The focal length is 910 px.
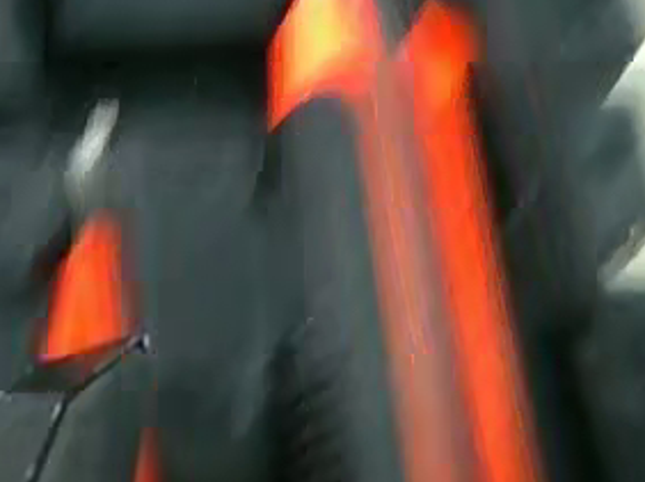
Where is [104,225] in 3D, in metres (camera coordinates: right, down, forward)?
(-0.028, -0.002, 0.118)

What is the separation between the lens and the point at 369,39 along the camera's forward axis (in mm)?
117

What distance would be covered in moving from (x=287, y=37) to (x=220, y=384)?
0.162 ft

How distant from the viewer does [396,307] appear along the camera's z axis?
0.332 feet

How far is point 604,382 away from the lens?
0.345 feet

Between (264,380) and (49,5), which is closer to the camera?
(264,380)

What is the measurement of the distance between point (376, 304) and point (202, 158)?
37mm

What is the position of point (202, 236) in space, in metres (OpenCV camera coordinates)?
(-0.015, 0.000, 0.117)

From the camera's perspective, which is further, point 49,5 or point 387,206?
point 49,5

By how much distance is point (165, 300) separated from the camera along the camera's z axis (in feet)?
0.37

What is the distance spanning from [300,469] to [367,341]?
0.02 m

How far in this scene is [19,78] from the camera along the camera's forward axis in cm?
12.9

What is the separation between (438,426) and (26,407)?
0.04 m

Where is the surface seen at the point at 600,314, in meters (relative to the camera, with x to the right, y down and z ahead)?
(0.034, 0.009, 0.109)

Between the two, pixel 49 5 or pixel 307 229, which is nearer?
pixel 307 229

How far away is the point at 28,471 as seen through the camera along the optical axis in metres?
0.07

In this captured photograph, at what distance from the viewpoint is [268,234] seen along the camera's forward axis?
4.58 inches

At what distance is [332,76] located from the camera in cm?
11.4

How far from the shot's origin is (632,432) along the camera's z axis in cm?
10.2

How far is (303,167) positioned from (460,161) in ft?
0.07
